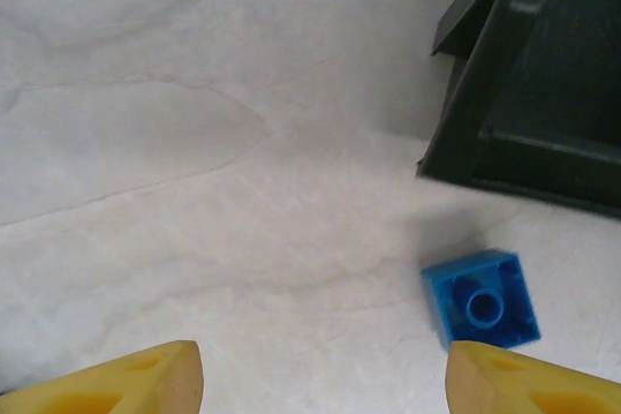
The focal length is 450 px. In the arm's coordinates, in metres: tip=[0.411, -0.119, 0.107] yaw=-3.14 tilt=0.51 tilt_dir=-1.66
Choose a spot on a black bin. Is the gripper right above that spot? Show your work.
Black bin: at (581, 68)
Going straight down, the gripper lands at: (311, 295)
Offset right in the image ~ 0.109 m
Offset up in the image ~ 0.090 m
Image right, in the arm's axes = (cos(yaw), sin(yaw)) = (cos(-3.14), sin(-3.14)) = (-1.000, -0.002)
Image up, in the arm's axes = (-sin(yaw), cos(yaw)) = (0.002, -1.000)
Move = offset right * image right + offset up * image up = 0.109 * (-1.000, -0.002) + 0.090 * (0.002, -1.000) = (-0.109, -0.090) m
Target = tip + move = (0.411, -0.119) + (-0.109, -0.090) = (0.302, -0.209) m
Length of the move = sqrt((-0.109)**2 + (-0.090)**2) = 0.141 m
Lined up (within 0.02 m)? 0.141 >= 0.02, so no
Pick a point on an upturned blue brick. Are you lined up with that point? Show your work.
Upturned blue brick: at (479, 308)
Going straight down, the gripper lands at: (311, 295)
Offset right in the image ~ 0.061 m
Offset up in the image ~ -0.002 m
Image right, in the arm's axes = (cos(yaw), sin(yaw)) = (cos(-3.14), sin(-3.14)) = (-1.000, -0.002)
Image up, in the arm's axes = (-sin(yaw), cos(yaw)) = (0.002, -1.000)
Move = offset right * image right + offset up * image up = 0.061 * (-1.000, -0.002) + (-0.002) * (0.002, -1.000) = (-0.061, 0.002) m
Target = tip + move = (0.411, -0.119) + (-0.061, 0.002) = (0.350, -0.117) m
Length of the move = sqrt((-0.061)**2 + 0.002**2) = 0.061 m
Lined up (within 0.02 m)? 0.061 >= 0.02, so no
